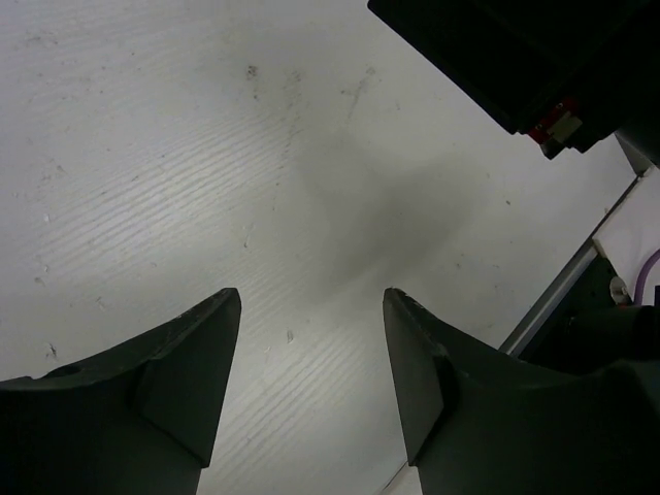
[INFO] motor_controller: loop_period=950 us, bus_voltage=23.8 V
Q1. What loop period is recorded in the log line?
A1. 950 us

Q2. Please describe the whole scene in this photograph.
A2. Two dark gripper fingers extend from the bottom of the view over a pale, scuffed, flat surface. A black object with a small red and light-coloured part enters at the upper right, and beyond the edge of the surface on the right there is a dark area with a thin purple cable.

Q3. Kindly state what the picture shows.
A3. The picture shows an open pair of dark gripper fingers above a worn, whitish surface, with a black object partly visible in the upper right corner.

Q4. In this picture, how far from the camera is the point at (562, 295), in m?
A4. 0.360

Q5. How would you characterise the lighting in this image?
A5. The lighting is dim and uneven, with the edges of the view darker than the centre.

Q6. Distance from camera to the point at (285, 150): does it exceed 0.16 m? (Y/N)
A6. Y.

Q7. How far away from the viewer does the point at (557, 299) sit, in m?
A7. 0.356

